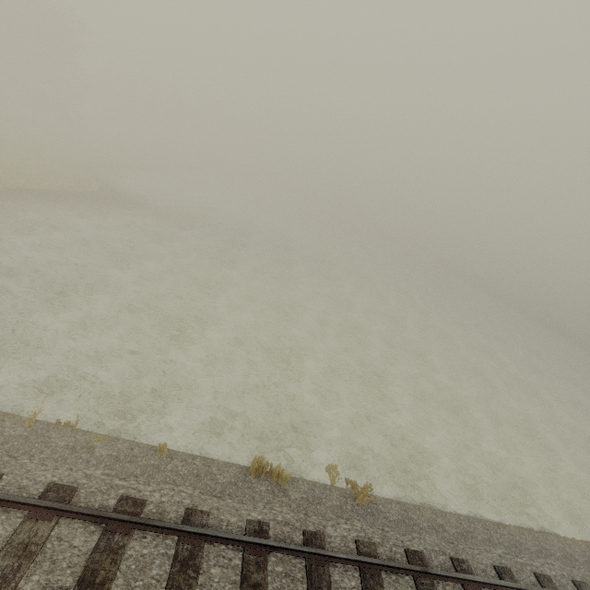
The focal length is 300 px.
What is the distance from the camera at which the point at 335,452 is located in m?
11.2

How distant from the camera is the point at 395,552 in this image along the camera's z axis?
7461mm

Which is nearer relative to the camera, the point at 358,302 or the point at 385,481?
the point at 385,481

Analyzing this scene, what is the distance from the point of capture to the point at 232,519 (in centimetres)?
677

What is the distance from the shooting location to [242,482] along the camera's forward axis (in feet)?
25.4

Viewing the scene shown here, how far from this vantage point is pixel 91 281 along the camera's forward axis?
14547mm

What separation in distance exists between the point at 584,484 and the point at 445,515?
40.6ft

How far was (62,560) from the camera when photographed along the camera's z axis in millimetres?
5215

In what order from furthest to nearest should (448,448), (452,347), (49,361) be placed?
(452,347)
(448,448)
(49,361)

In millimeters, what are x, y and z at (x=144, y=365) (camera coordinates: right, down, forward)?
(-5848, 2736, 11445)

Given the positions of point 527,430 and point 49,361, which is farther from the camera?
point 527,430

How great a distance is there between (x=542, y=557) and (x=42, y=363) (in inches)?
674

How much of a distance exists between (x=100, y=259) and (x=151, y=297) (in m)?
4.19

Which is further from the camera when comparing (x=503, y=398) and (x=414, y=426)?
(x=503, y=398)

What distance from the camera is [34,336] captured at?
416 inches

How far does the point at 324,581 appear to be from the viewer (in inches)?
249

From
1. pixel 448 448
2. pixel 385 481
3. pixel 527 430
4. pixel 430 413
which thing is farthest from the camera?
pixel 527 430
